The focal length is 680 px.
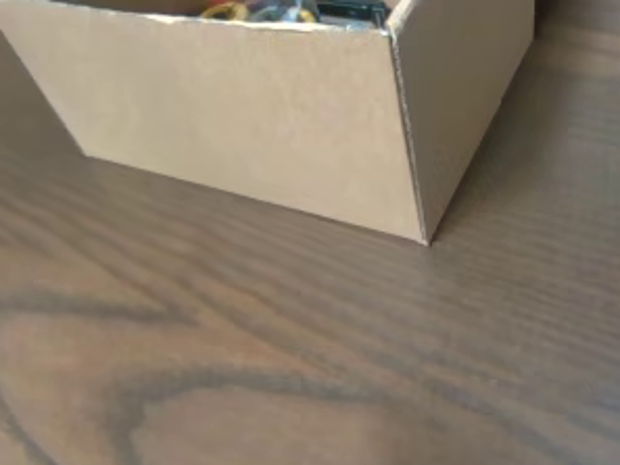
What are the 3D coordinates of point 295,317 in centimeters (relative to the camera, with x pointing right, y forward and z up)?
(-0.6, 26.0, -3.3)

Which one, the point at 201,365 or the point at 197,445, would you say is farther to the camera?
the point at 201,365

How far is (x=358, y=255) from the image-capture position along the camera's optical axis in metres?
0.272

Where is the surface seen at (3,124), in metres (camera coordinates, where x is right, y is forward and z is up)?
(-0.180, 0.393, 0.063)

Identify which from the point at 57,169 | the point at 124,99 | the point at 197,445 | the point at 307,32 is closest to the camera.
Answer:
the point at 307,32

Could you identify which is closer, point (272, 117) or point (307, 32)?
point (307, 32)

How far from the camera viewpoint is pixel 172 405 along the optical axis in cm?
24.7

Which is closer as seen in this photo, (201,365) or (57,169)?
(201,365)

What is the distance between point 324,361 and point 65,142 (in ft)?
0.684

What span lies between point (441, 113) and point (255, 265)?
0.318 feet

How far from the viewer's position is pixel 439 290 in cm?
25.3

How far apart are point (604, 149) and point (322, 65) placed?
0.135 m

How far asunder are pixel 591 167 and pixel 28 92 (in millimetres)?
320

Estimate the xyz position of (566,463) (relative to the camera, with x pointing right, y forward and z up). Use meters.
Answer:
(0.077, 0.203, -0.070)

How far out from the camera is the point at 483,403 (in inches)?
8.71

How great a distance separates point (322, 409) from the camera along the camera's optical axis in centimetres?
23.3

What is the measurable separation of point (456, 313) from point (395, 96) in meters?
0.083

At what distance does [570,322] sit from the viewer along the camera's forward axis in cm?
23.2

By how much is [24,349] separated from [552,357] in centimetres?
20.9

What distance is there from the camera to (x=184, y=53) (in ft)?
0.769

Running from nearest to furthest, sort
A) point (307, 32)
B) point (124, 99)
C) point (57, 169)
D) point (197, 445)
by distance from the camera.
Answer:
point (307, 32) → point (197, 445) → point (124, 99) → point (57, 169)

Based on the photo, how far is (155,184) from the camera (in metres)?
0.328

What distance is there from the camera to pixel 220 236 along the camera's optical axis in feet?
0.972
